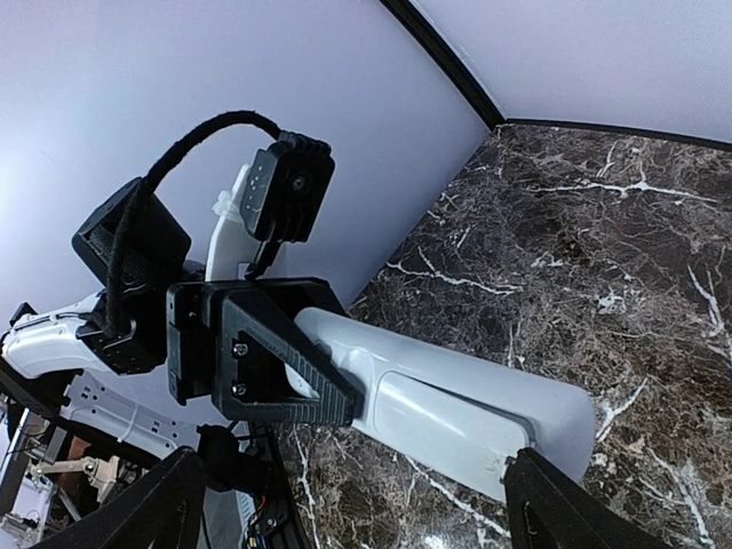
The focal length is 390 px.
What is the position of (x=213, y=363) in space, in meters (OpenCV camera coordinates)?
(-0.073, 0.045, 0.191)

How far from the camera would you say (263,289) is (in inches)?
7.66

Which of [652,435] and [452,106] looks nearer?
[652,435]

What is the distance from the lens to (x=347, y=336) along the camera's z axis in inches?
6.32

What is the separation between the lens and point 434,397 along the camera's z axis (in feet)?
0.404

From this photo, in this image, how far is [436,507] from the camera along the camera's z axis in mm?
355

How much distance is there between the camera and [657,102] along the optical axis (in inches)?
14.58

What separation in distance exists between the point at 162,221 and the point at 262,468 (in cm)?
46.6

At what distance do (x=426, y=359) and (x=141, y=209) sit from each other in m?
0.137

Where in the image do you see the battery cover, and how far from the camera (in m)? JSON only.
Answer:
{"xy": [452, 418], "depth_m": 0.116}

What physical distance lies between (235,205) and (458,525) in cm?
35.2

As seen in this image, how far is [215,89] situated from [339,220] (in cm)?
31.1

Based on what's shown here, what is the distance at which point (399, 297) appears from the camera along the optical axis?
0.610 meters

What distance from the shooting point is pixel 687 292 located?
10.98 inches

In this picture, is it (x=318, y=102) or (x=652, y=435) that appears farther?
(x=318, y=102)

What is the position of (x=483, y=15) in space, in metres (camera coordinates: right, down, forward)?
(0.197, -0.400, 0.490)

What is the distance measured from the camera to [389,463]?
433 millimetres

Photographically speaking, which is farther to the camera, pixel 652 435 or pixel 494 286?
pixel 494 286
